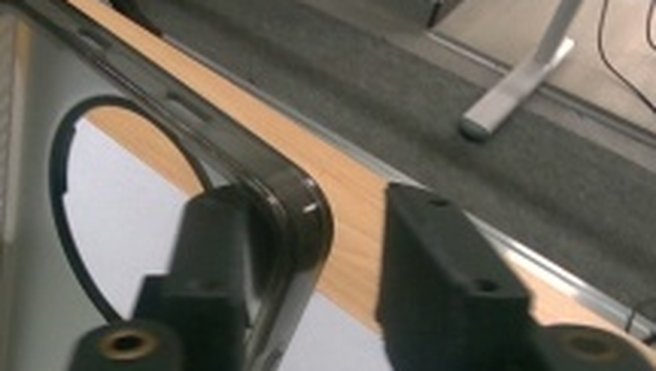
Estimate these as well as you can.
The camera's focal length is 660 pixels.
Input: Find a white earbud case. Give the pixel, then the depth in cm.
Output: I can't find the white earbud case in this picture.
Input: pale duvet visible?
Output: Nope.
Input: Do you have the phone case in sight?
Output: Yep.
